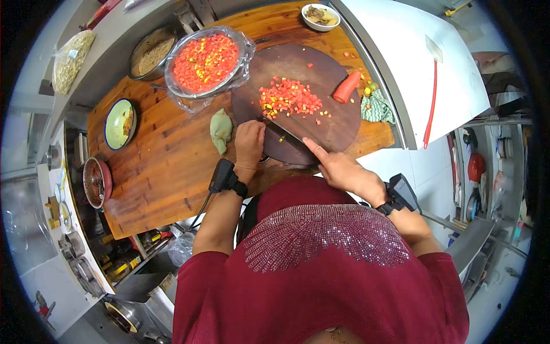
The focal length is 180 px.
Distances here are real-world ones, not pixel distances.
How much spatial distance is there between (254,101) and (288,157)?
167 mm

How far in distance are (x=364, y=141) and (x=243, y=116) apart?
356 millimetres

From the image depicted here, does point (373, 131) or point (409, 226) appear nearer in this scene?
point (409, 226)

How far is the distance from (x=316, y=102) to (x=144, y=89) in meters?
0.586

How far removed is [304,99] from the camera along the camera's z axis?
397mm

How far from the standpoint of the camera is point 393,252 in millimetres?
152

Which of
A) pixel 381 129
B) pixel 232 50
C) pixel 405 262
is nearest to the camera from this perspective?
pixel 405 262

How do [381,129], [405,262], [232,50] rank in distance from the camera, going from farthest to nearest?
[381,129]
[232,50]
[405,262]

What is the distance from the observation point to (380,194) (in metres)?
0.265

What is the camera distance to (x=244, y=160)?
38.9 cm

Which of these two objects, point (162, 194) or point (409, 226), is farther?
point (162, 194)

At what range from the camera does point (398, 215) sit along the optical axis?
0.247 m

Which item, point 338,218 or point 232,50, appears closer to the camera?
point 338,218

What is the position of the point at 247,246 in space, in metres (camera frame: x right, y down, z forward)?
(-0.026, 0.083, 0.196)

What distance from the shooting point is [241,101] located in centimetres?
42.3

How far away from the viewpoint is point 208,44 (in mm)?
359

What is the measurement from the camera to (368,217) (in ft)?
0.643

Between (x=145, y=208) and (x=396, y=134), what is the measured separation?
2.941 feet

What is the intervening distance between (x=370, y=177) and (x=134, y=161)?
2.254ft

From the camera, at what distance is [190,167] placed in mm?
484

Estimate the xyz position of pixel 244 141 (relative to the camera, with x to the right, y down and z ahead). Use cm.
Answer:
(-5.3, -7.7, 37.9)

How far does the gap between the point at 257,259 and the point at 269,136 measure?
0.320 meters

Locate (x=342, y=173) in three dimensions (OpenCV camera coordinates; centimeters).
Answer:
(13.3, -0.6, 30.0)
